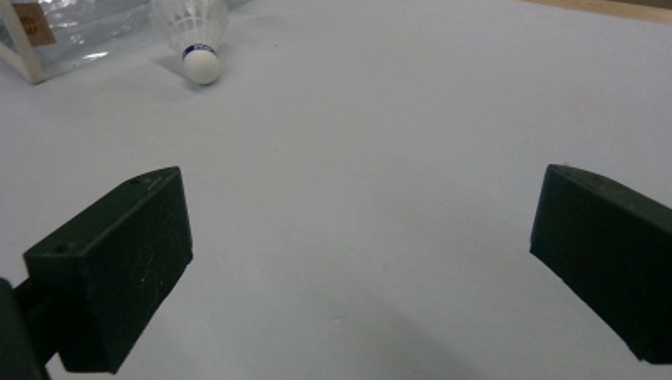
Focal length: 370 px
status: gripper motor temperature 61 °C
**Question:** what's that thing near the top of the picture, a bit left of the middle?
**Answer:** it's a white shuttlecock with a blue band.

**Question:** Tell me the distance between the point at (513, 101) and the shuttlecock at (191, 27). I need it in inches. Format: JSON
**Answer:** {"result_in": 9.6}

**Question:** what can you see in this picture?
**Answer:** a shuttlecock, some clear plastic, a pale tabletop and two dark gripper fingers

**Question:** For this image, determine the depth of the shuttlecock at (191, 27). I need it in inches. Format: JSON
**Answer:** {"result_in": 11.1}

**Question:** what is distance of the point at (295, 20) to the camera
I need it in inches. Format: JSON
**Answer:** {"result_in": 14.2}

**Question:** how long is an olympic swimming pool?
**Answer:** 50 metres

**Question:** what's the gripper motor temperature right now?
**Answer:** 61 °C

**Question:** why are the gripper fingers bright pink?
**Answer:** they aren't pink, they're a very dark, nearly black colour.

